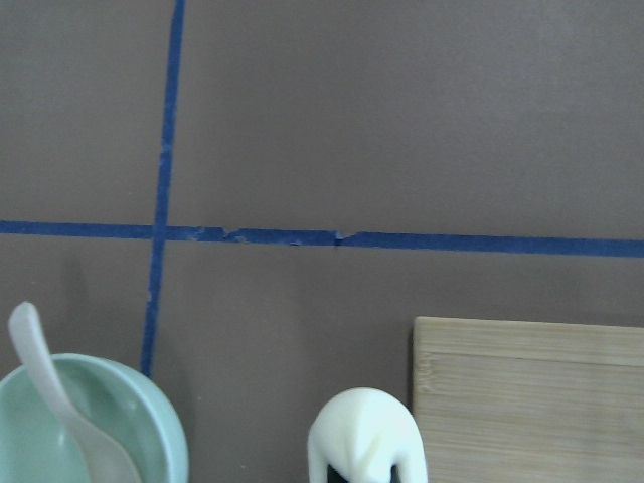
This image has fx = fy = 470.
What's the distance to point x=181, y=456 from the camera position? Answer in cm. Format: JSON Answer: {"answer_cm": 25.6}
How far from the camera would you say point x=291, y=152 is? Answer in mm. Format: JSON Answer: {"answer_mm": 316}
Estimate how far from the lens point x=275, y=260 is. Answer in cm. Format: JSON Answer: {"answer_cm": 30.8}
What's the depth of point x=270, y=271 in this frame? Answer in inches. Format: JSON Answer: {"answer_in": 12.1}
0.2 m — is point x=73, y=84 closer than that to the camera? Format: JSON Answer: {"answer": false}
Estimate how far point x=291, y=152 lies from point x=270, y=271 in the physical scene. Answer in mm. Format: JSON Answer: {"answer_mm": 82}
